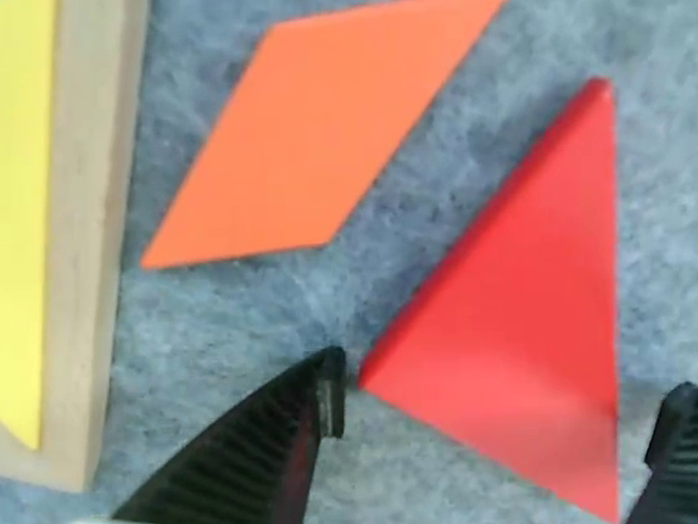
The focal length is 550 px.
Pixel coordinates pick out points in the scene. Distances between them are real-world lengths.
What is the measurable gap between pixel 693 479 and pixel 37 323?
0.114m

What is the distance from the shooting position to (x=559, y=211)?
8.8cm

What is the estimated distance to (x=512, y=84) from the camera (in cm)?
8.8

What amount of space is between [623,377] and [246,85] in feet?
0.302

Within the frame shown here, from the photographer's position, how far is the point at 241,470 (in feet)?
0.288

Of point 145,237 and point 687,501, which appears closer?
point 687,501

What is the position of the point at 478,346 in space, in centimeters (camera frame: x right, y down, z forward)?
(2.4, 1.6, 10.1)

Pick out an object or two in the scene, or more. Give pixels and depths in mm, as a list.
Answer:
- red triangle [521, 324]: 98 mm

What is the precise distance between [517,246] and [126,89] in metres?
0.067

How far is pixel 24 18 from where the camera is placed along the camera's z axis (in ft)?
0.265

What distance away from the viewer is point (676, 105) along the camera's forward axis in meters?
0.087

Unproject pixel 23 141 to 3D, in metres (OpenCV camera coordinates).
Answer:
(-0.051, -0.019, 0.089)

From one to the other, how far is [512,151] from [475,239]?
0.016 m

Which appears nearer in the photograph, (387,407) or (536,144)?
(536,144)

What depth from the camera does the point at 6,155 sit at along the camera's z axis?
0.297 ft

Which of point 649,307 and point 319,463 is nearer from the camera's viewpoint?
point 649,307

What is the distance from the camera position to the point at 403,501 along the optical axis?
0.434 feet

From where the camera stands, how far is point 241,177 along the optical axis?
0.292 feet
